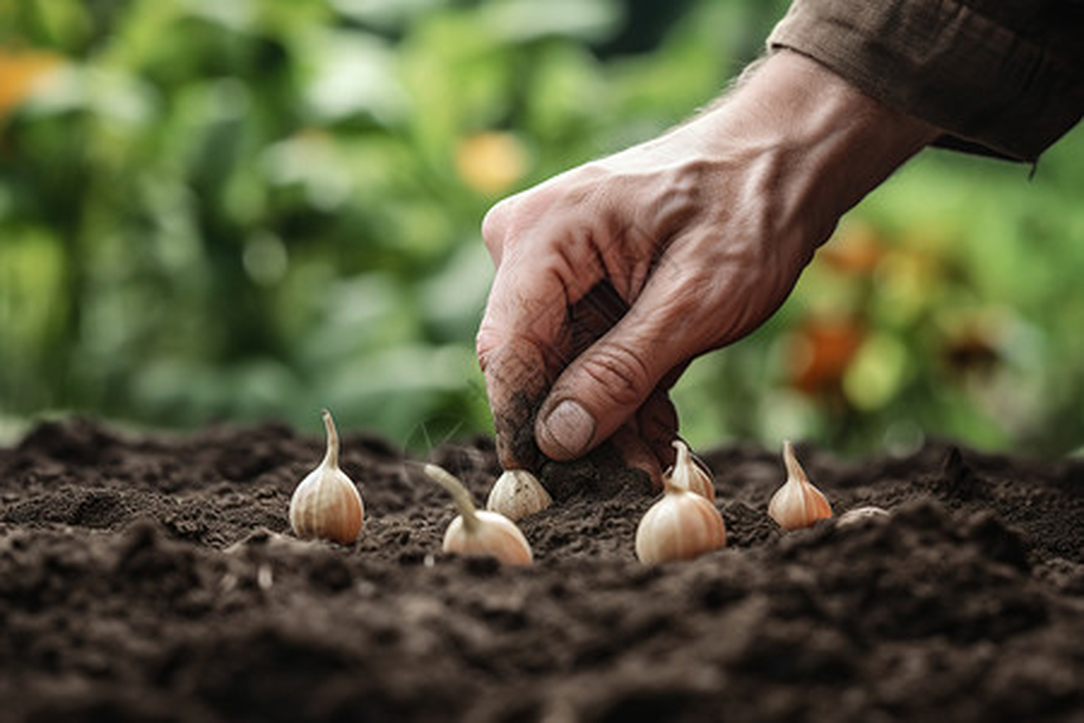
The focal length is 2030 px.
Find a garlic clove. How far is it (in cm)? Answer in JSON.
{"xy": [326, 497], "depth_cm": 66.4}
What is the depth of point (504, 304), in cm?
71.6
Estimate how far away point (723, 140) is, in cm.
72.9
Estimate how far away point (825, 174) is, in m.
0.730
